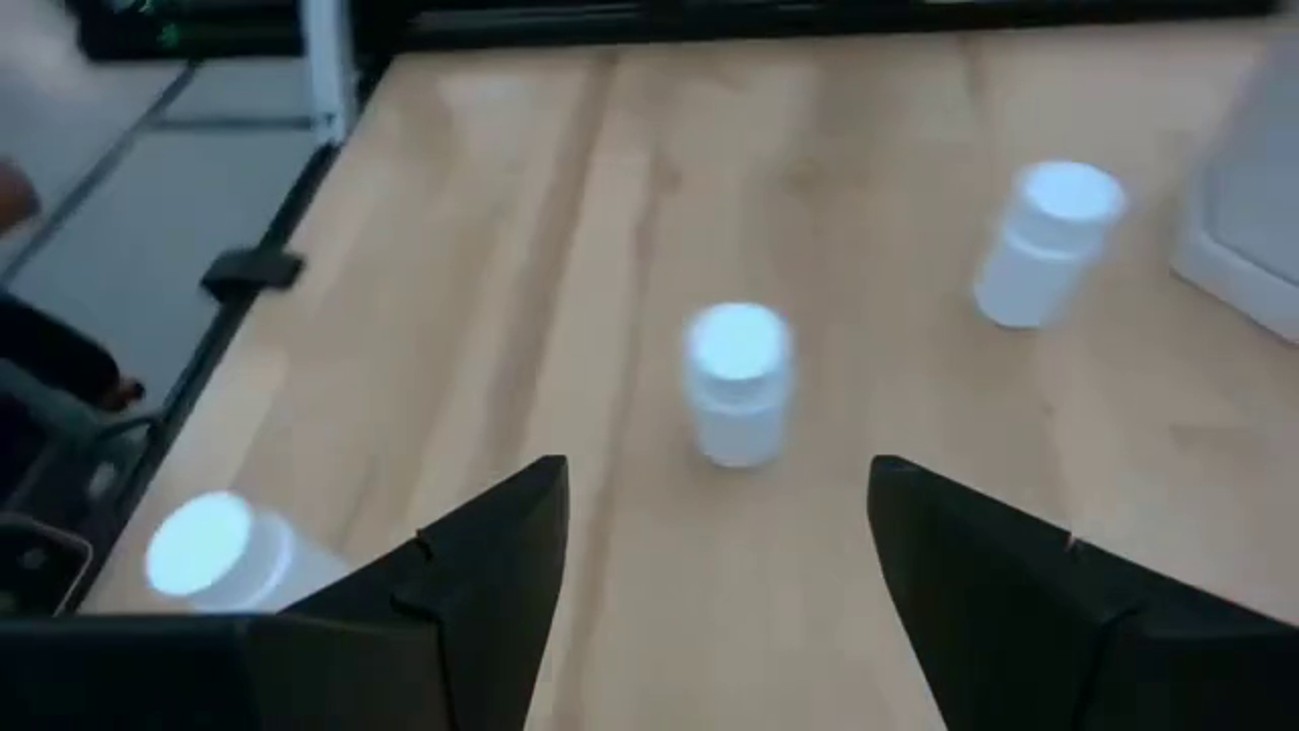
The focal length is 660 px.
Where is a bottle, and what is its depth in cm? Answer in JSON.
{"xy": [735, 380], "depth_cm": 23.7}
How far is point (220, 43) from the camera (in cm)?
54.5
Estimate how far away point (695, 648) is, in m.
0.250
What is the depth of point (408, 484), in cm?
30.3
